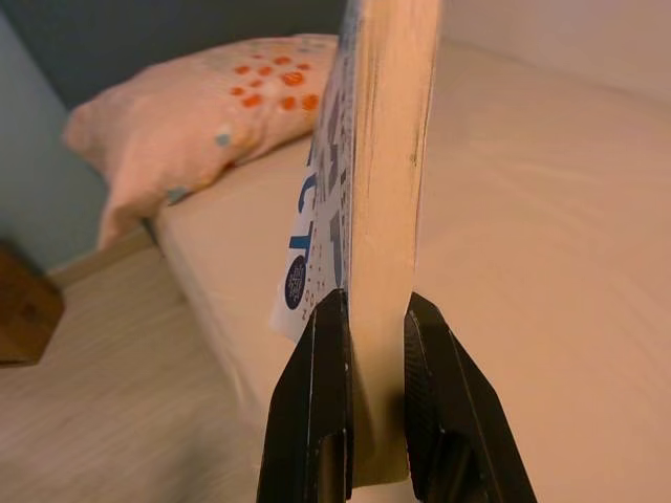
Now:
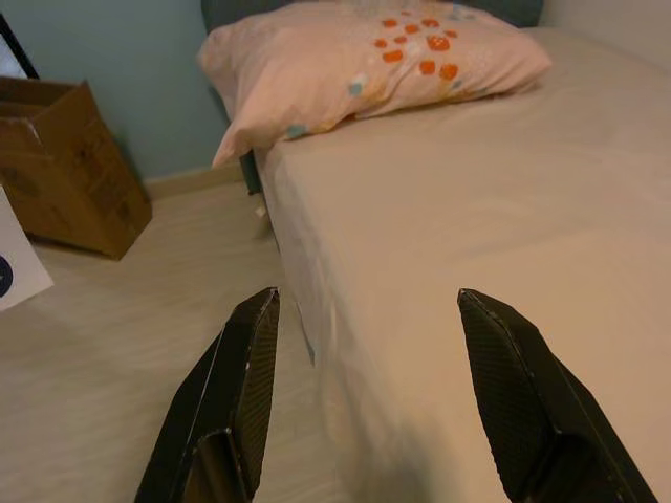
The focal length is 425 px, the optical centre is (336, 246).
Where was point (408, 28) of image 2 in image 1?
[261, 71]
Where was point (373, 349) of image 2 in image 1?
hidden
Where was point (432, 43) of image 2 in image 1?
[287, 80]
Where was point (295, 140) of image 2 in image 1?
[178, 203]
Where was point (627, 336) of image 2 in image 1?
[501, 322]
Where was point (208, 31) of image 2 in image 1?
[68, 111]
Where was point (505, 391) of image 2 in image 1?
on the gripper
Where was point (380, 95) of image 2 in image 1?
[250, 140]
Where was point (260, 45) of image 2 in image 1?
[119, 118]
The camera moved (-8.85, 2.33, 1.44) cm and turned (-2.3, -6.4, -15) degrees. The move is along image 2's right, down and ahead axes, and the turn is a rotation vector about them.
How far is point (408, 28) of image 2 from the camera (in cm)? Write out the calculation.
Same point in image 1: (261, 71)
Lens distortion: small
With the camera's turn undone = (261, 71) rotated by (2.3, 6.4, 15) degrees = (358, 45)
Disparity in x = 358 - 408 = -50 px
Pixels from centre = 358 - 336 = 22 px
Depth = (focal length * move right - pixels from centre * move ahead) / disparity = (425 * (-8.85) - 22 * 1.44) / (-50) = (-3761.25 - 31.68) / (-50) = -3792.93 / (-50) = 75.9 cm
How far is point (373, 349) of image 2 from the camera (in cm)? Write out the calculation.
Same point in image 1: hidden, so can't triangulate
Estimated depth ~ 42.7 cm
